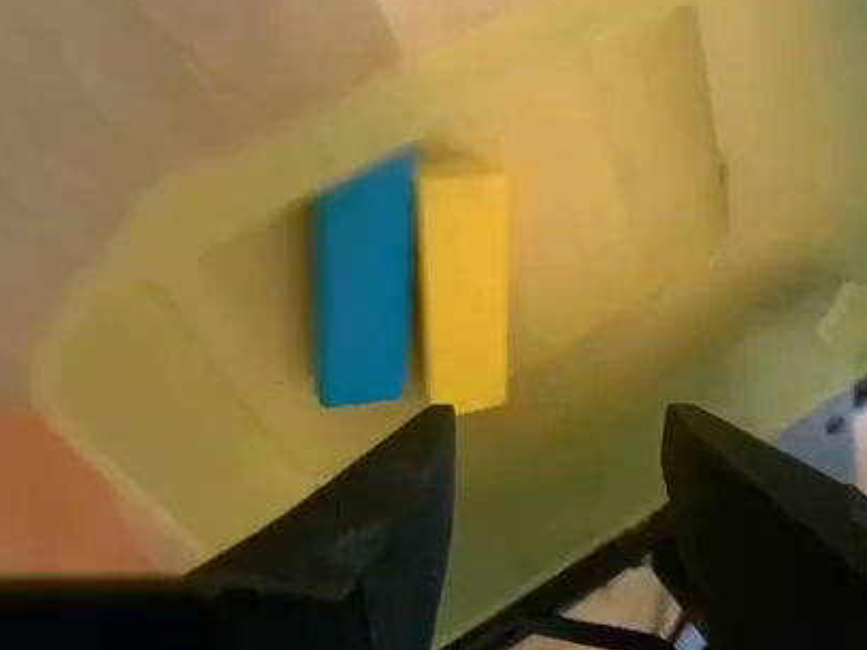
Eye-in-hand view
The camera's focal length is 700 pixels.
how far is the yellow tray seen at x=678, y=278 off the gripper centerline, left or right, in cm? Right 5.1 cm.
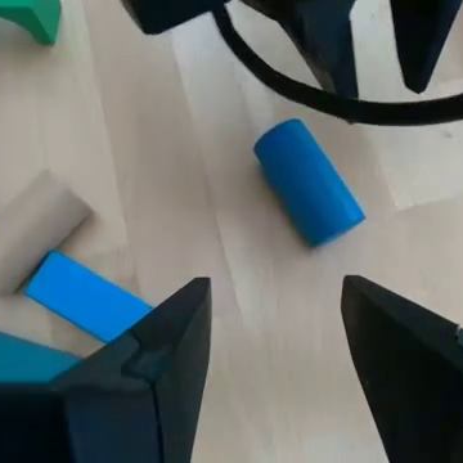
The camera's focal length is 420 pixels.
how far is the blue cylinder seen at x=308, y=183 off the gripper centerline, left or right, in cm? Right 2.6 cm.
